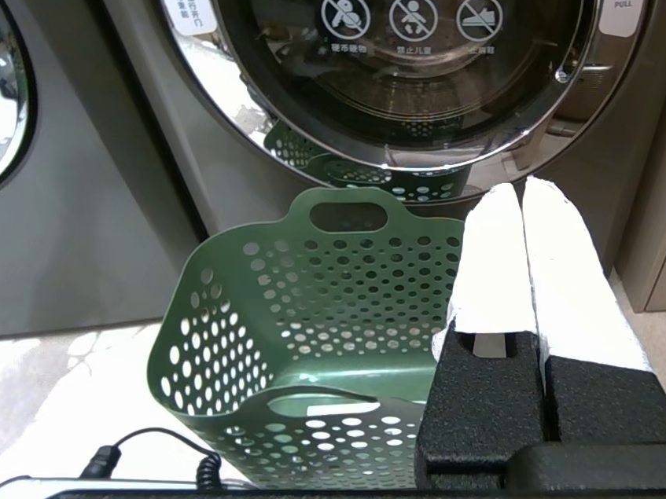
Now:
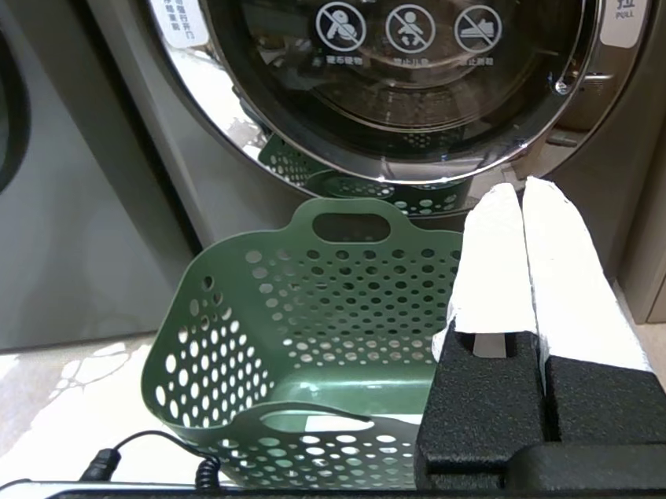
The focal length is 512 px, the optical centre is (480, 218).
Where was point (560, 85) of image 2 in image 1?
[560, 74]
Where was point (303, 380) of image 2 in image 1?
[302, 372]
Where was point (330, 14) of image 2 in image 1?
[335, 3]
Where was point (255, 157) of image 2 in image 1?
[260, 143]
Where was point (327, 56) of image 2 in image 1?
[332, 44]
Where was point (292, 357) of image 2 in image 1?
[290, 349]
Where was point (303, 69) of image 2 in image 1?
[308, 57]
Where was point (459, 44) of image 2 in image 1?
[461, 33]
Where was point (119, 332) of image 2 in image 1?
[127, 318]
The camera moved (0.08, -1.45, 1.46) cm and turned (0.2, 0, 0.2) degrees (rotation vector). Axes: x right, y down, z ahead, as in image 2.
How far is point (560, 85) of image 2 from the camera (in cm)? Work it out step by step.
Match in image 1: (560, 74)
Lens distortion: small
With the camera's turn undone = (560, 74) rotated by (-0.2, 0, -0.2) degrees = (559, 76)
Disparity in y = 76 − 85 = -9 px, too small to triangulate
Depth by eye ≈ 61.9 cm
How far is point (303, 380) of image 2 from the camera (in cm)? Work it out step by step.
Match in image 1: (302, 372)
Lens distortion: small
With the camera's turn undone = (302, 372) rotated by (-0.2, 0, -0.2) degrees = (302, 375)
Disparity in y = 375 − 380 = -5 px, too small to triangulate
Depth by eye ≈ 82.6 cm
